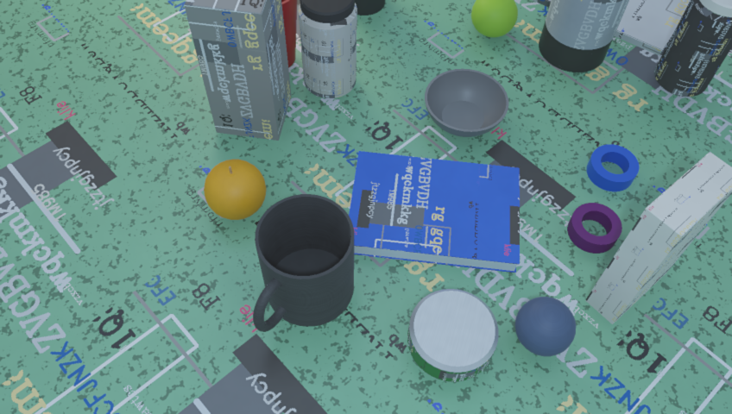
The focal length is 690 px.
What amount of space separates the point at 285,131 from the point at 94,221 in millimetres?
237

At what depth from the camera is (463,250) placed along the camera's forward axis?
2.339 feet

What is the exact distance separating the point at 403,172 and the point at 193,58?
32.8 centimetres

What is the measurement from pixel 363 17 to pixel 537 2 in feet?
0.803

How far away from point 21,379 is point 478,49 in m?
0.654

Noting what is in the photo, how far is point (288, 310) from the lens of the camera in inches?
25.95

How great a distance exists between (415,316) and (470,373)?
0.072 m

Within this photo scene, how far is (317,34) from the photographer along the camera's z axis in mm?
760

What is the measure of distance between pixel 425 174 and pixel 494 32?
0.248 metres

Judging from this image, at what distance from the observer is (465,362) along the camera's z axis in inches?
24.80

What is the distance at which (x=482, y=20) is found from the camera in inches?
34.76

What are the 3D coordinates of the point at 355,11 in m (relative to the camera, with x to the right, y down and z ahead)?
(-0.012, -0.219, 0.767)

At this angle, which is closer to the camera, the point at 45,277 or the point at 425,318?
the point at 425,318

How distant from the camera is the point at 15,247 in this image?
0.727m

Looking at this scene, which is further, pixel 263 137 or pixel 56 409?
pixel 263 137

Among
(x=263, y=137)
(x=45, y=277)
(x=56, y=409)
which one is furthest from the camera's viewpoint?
(x=263, y=137)

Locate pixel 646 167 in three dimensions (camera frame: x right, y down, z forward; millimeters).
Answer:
(327, -46, 802)

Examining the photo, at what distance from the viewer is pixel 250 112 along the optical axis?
0.777 m

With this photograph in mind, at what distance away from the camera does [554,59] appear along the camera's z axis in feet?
2.894

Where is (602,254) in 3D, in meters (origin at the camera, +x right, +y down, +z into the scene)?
(0.254, 0.051, 0.737)

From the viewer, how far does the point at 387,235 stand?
2.365 feet

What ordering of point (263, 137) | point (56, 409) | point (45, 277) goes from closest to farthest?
point (56, 409) → point (45, 277) → point (263, 137)
